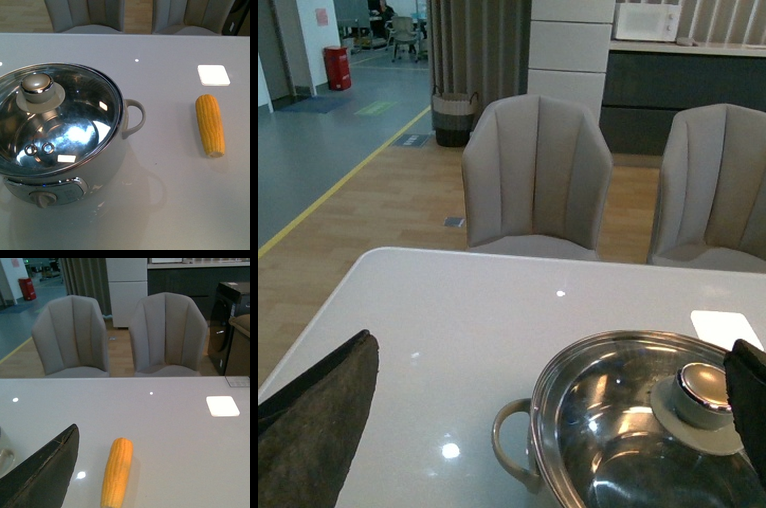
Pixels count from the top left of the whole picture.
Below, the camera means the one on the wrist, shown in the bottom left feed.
jaw alignment to the corn located at column 116, row 472:
2.7 inches to the left / 11.2 inches down
gripper approach distance the corn located at column 116, row 472:
7.7 inches
